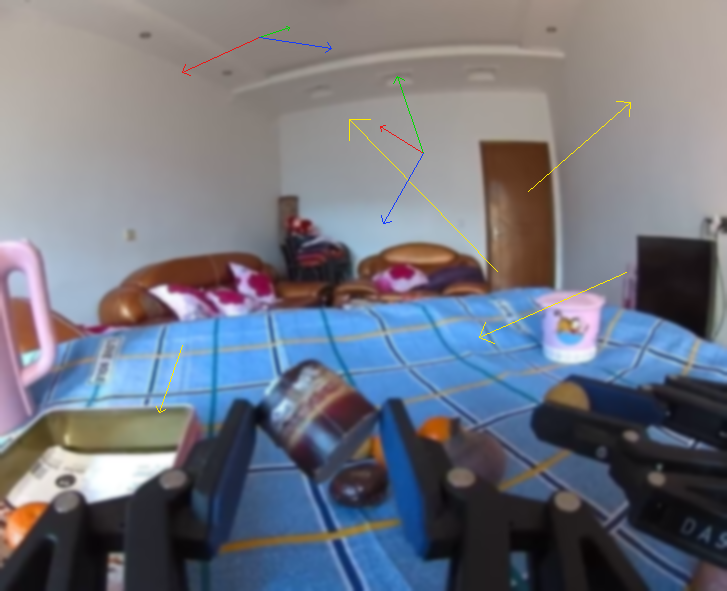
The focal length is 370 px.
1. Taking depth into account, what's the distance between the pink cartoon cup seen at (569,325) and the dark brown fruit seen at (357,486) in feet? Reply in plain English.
Around 1.2 feet, point to point.
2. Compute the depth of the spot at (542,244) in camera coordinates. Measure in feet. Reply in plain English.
It's 13.4 feet away.
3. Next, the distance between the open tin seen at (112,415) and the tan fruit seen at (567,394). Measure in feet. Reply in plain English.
I'd say 1.0 feet.
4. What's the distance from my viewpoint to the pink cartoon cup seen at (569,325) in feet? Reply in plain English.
It's roughly 1.4 feet from the lens.
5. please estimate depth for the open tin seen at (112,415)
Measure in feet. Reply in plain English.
I'd say 0.8 feet.
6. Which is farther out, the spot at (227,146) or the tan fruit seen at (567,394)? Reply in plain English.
The spot at (227,146) is deeper.
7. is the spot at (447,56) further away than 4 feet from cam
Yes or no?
Yes
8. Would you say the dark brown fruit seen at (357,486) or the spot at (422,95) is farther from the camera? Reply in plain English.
My answer is the spot at (422,95).
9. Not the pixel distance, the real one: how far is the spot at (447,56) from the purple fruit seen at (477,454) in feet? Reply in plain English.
Best guess: 13.1 feet.
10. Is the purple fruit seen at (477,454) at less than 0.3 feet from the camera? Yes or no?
No
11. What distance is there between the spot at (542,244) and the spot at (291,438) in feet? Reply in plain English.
Approximately 15.1 feet.
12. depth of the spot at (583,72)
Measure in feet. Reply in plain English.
8.8 feet or so.
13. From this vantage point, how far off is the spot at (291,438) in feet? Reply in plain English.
Looks like 0.3 feet.
